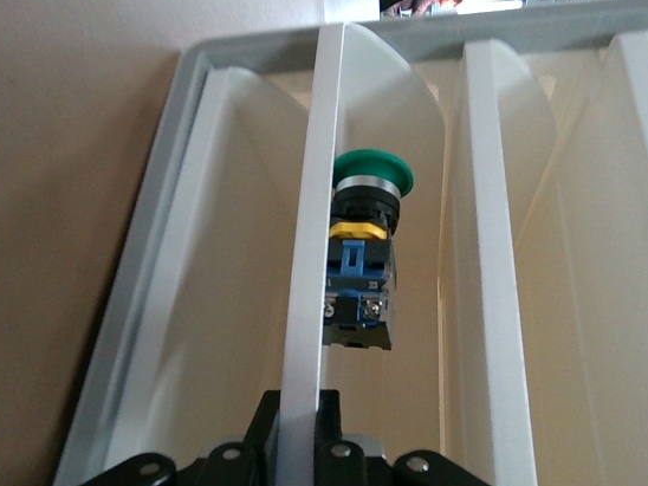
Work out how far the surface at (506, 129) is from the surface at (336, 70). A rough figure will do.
11 centimeters or so.
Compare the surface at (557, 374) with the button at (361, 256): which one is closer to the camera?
The button at (361, 256).
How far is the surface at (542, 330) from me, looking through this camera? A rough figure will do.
29 centimeters from the camera.
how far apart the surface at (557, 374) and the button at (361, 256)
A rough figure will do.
I get 16 centimeters.
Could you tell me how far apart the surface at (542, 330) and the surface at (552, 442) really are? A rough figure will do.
Somewhere around 7 centimeters.
